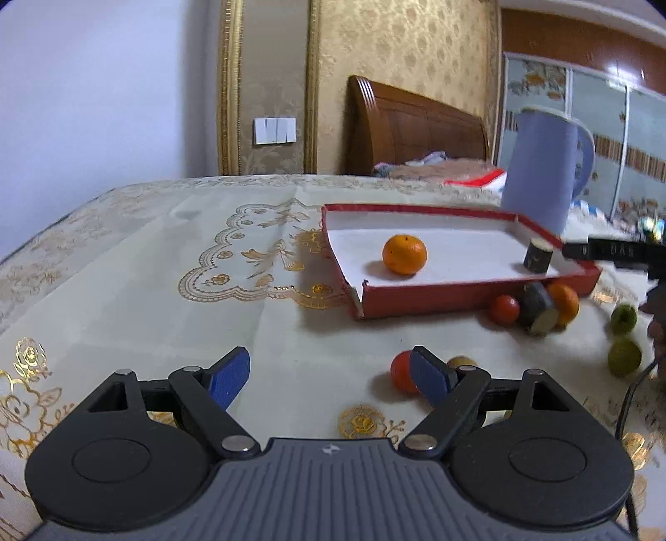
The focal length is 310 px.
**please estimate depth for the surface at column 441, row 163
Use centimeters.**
Depth: 149.9 cm.

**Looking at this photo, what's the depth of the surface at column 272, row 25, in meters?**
0.782 m or so.

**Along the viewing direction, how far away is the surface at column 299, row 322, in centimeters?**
Close to 23.1 cm.

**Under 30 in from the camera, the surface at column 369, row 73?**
No.

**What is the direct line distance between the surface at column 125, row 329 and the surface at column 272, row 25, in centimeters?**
106.0 cm

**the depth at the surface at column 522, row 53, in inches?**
About 92.2 in.

